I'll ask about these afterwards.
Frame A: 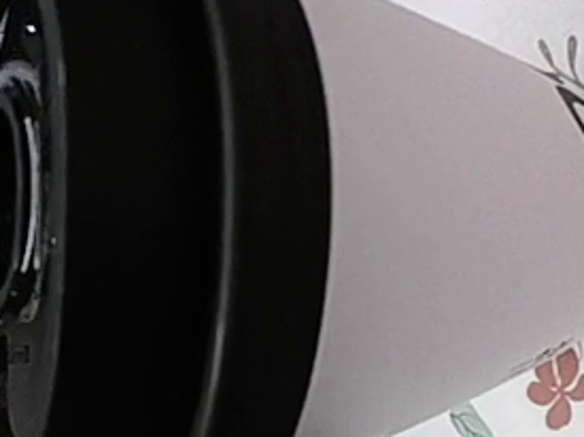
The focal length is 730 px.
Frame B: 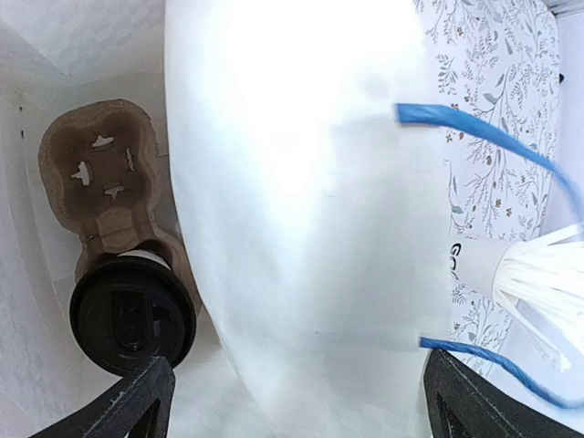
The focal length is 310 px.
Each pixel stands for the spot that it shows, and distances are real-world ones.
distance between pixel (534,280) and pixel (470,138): 22 cm
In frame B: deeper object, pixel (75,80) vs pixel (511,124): pixel (511,124)
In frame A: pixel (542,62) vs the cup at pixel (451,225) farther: pixel (542,62)
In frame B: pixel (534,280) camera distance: 30 cm
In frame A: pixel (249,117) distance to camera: 7 cm
